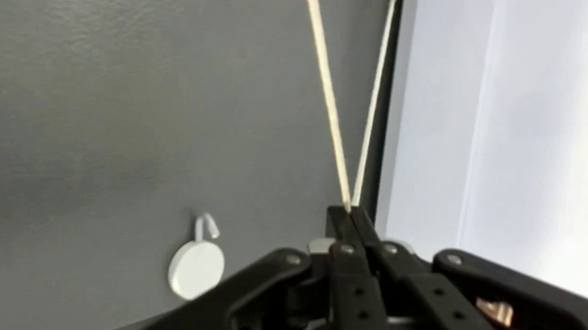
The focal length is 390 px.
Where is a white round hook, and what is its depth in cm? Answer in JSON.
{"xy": [196, 270], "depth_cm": 21.7}
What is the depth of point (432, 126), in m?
0.30
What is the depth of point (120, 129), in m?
0.18
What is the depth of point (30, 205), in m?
0.16
